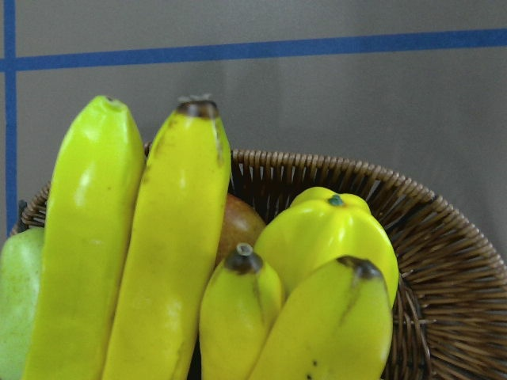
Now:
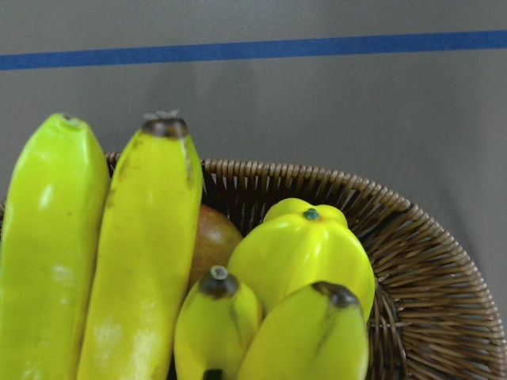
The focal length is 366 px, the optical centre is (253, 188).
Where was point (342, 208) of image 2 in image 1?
[366, 199]
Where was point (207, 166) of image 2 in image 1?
[235, 156]
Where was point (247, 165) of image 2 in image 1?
[273, 155]
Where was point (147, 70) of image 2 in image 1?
[179, 69]
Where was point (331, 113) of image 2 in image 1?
[356, 109]
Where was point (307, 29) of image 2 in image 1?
[334, 28]
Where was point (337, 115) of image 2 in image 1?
[361, 111]
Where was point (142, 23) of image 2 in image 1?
[175, 24]
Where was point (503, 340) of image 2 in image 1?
out of view
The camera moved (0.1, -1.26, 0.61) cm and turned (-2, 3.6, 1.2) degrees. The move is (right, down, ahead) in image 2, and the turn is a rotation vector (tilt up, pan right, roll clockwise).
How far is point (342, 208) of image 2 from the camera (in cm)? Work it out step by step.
Match in image 1: (366, 199)
Lens distortion: small
Without the rotation = (366, 199) rotated by (2, -3.6, -1.2) degrees = (341, 184)
Shift in y = 184 - 208 = -24 px
Pixels from centre = 184 - 188 = -4 px
Depth = (focal length * move down - pixels from centre * move ahead) / shift = (366 * (-1.26) - (-4) * 0.61) / (-24) = (-461.16 - (-2.44)) / (-24) = -458.72 / (-24) = 19.1 cm
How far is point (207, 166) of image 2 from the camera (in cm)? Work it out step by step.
Match in image 1: (235, 156)
Lens distortion: small
Without the rotation = (235, 156) rotated by (2, -3.6, -1.2) degrees = (211, 144)
Shift in y = 144 - 166 = -22 px
Pixels from centre = 144 - 188 = -44 px
Depth = (focal length * move down - pixels from centre * move ahead) / shift = (366 * (-1.26) - (-44) * 0.61) / (-22) = (-461.16 - (-26.84)) / (-22) = -434.32 / (-22) = 19.7 cm
